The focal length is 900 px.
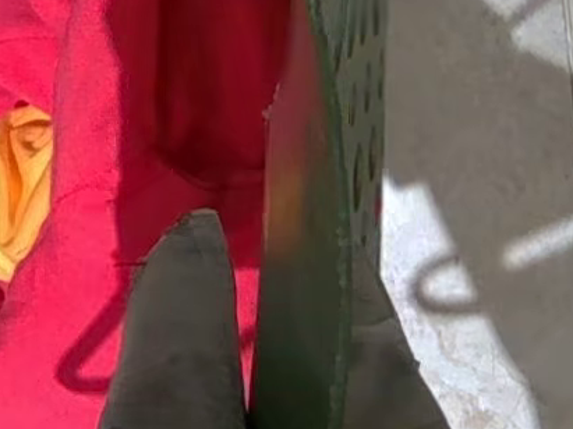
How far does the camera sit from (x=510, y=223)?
1.994 feet

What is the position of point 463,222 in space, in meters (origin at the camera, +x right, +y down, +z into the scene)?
(0.114, 0.005, 0.607)

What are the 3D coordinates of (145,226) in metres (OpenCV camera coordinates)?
(-0.034, 0.003, 0.213)

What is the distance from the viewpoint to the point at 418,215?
1.981 feet

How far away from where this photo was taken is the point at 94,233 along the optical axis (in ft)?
0.69

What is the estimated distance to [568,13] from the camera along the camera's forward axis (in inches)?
23.12

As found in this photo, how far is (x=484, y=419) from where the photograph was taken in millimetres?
629

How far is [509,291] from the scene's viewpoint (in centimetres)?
61.5

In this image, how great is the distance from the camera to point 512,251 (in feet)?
2.00

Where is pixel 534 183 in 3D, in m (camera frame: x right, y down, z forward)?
(0.158, -0.020, 0.604)

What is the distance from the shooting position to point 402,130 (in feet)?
1.96

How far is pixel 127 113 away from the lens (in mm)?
222
